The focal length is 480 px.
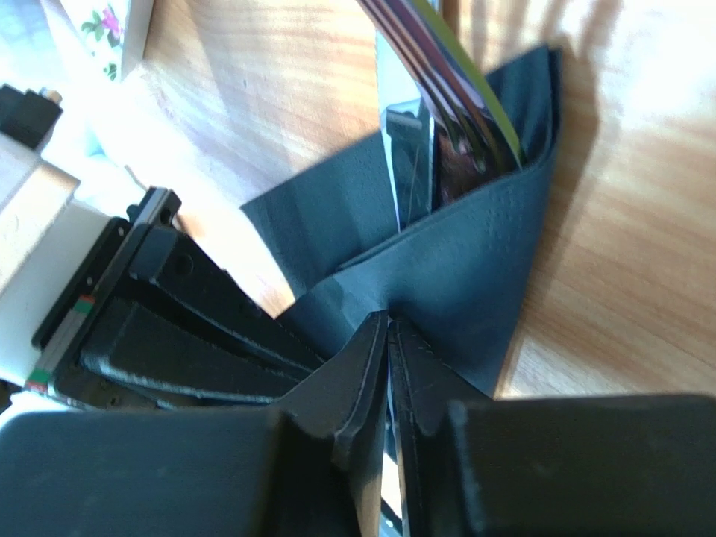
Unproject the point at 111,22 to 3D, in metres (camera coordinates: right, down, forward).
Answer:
(-0.131, -0.131, 0.264)

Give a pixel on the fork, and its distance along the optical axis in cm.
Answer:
[459, 106], 8.9 cm

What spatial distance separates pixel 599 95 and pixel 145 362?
5.82 inches

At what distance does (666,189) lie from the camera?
68 millimetres

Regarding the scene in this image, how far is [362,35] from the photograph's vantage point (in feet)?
0.352

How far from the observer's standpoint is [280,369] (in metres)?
0.193

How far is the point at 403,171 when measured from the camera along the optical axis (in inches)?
4.64

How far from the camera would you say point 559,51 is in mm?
70

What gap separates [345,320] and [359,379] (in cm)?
8.0

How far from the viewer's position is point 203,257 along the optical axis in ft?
0.577

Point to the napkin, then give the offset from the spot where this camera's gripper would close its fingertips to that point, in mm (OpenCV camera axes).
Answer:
[473,268], offset (16, -17, -41)

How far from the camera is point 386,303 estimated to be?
14.5cm

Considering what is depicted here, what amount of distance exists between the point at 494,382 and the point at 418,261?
0.042 m

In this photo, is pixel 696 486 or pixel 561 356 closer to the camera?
pixel 696 486

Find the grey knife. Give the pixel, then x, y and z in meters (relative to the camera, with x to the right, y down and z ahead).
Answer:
(406,168), at (0.012, -0.024, 0.117)

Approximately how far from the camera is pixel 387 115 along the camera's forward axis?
0.367 feet

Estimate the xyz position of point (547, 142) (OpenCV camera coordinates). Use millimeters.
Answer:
(31, -21, 77)

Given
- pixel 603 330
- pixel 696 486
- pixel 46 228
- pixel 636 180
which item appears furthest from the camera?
pixel 46 228

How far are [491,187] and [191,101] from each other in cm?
18.9

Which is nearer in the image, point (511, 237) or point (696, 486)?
point (696, 486)
